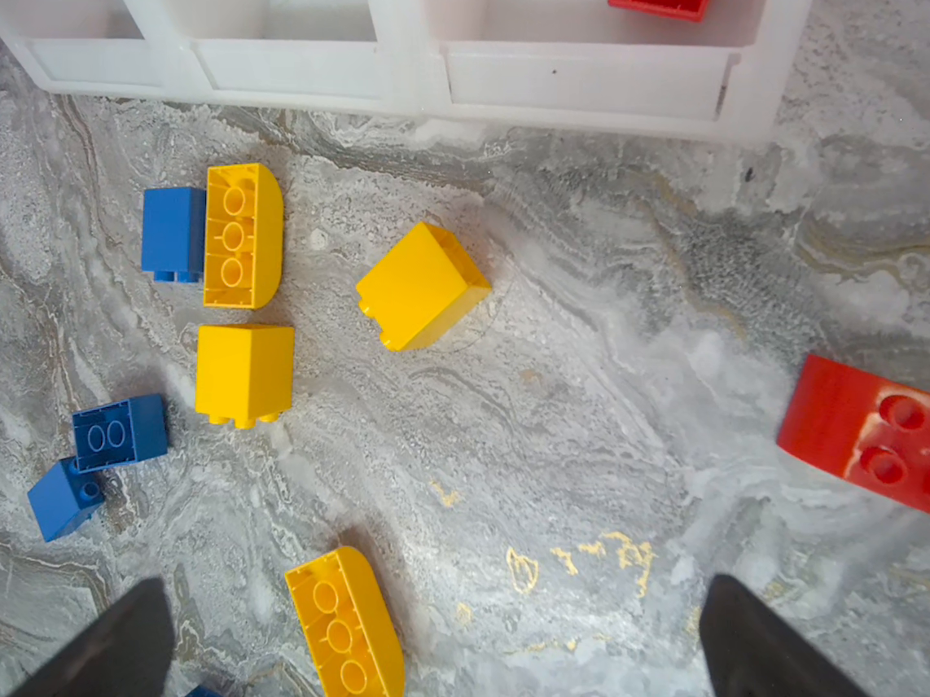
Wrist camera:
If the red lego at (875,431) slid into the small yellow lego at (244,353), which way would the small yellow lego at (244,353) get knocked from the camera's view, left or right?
Left.
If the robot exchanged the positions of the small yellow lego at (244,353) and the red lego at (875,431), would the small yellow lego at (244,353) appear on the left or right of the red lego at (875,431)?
Right.
